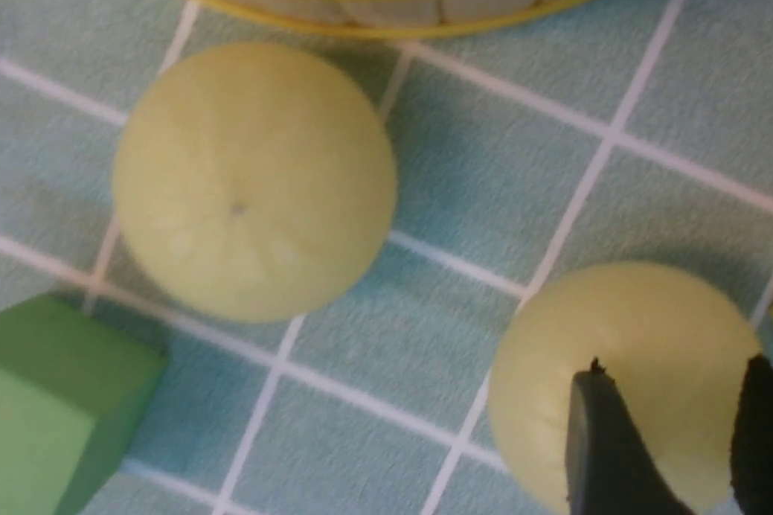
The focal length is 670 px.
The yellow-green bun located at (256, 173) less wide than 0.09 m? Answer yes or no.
yes
